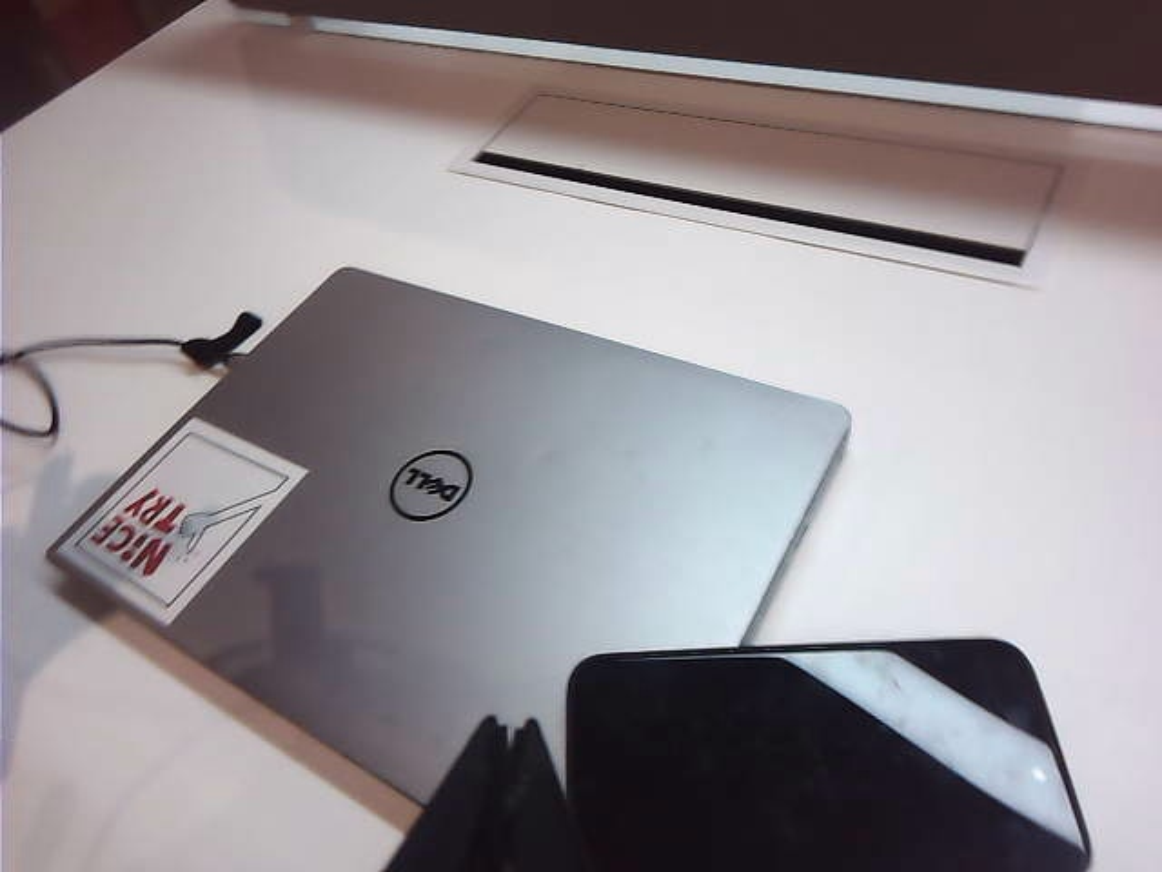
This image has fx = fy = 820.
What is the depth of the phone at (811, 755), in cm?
26.9
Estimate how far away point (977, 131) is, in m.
0.520
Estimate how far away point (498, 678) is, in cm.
31.9
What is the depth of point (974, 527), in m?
0.346
